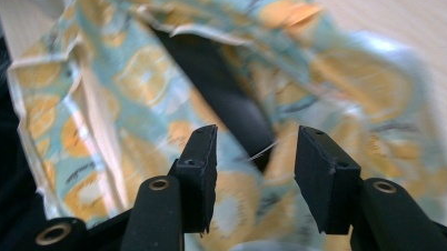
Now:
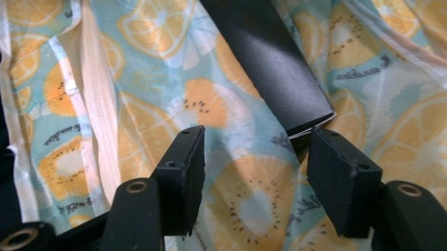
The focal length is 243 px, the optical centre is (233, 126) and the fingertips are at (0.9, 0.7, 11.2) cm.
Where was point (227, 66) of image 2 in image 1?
[200, 110]
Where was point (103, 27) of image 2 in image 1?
[104, 81]
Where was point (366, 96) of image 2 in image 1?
[305, 122]
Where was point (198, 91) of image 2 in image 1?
[179, 129]
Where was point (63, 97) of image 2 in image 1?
[78, 142]
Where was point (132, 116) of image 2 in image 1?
[131, 144]
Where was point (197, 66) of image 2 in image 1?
[177, 111]
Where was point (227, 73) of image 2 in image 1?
[200, 115]
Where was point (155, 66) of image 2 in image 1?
[144, 111]
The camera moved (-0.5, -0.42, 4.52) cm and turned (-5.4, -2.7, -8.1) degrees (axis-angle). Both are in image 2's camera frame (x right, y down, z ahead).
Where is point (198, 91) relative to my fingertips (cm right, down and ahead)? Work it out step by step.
Same point in image 1: (179, 129)
Lens distortion: small
Corrected for the turn = (179, 129) rotated by (5.4, 2.7, 8.1) degrees = (192, 99)
Parallax in y = 99 − 91 = 8 px, too small to triangulate
Estimated depth ≈ 12.8 cm
Right of the camera = (x − centre x) × depth / focal length = (198 − 233) × 12.8 / 243 = -1.8 cm
Down from the camera = (y − centre y) × depth / focal length = (91 − 126) × 12.8 / 243 = -1.8 cm
Offset = (right, down, depth) − fingertips = (-1.8, -1.8, 12.8) − (0.9, 0.7, 11.2) = (-2.7, -2.5, 1.6) cm
If I closed now, would that point be between the fingertips? no
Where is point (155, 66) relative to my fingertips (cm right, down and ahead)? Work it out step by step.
Same point in image 1: (144, 111)
Lens distortion: small, but the point shifts too little to triangulate reliably
Estimated depth ≈ 15.0 cm
Right of the camera = (x − centre x) × depth / focal length = (155 − 233) × 15.0 / 243 = -4.8 cm
Down from the camera = (y − centre y) × depth / focal length = (66 − 126) × 15.0 / 243 = -3.7 cm
Offset = (right, down, depth) − fingertips = (-4.8, -3.7, 15.0) − (0.9, 0.7, 11.2) = (-5.7, -4.4, 3.8) cm
If I closed now, would that point be between the fingertips? no
